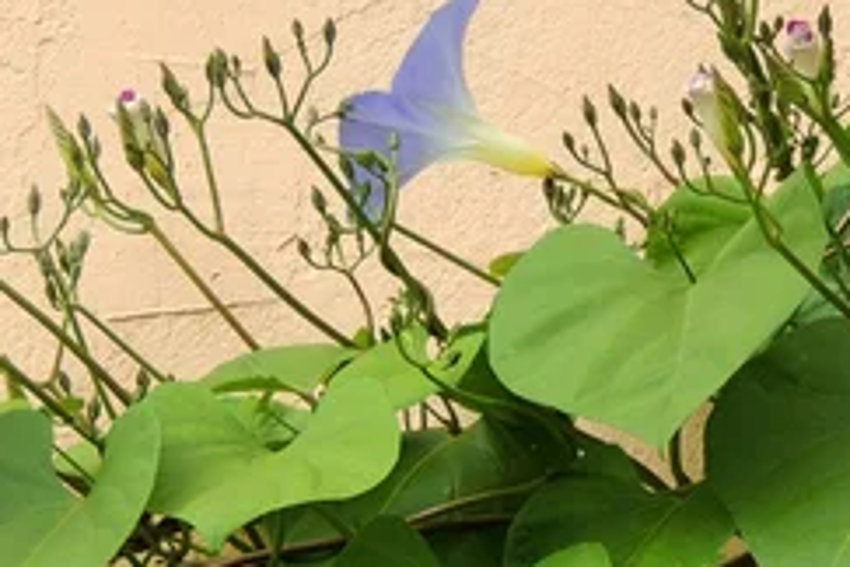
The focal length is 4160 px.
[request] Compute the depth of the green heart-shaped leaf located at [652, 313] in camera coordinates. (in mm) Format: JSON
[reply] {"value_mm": 1121}
